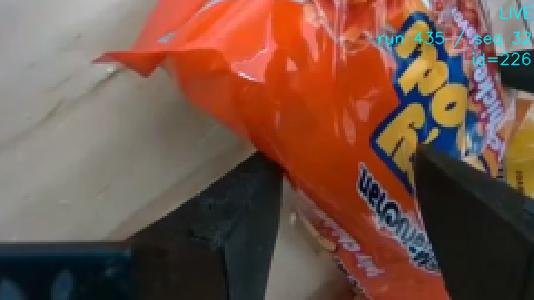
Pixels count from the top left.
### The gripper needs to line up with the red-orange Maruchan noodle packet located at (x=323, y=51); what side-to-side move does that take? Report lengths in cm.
Left 0.8 centimetres.

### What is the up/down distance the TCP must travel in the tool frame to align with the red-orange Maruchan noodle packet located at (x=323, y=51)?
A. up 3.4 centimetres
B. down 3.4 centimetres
A

